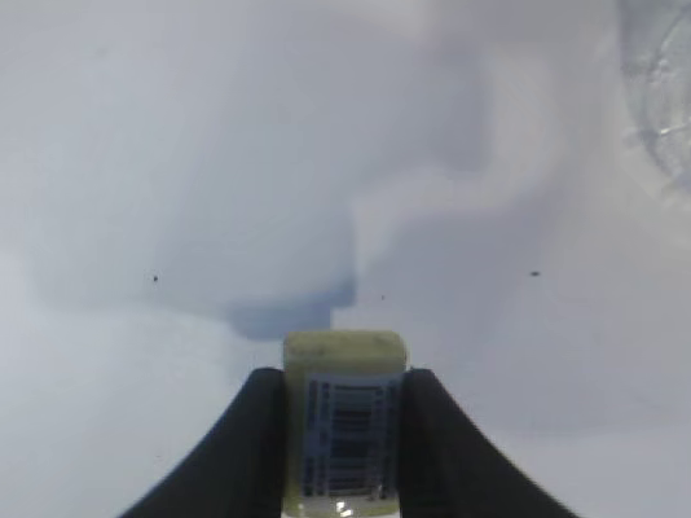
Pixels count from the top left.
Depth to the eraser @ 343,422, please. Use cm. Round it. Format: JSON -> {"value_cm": 11}
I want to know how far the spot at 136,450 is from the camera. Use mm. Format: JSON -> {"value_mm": 156}
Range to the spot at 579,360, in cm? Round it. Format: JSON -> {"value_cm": 17}
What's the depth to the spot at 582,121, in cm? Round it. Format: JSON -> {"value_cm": 16}
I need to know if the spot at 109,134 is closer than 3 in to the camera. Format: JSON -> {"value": false}
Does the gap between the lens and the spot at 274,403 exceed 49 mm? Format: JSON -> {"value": true}
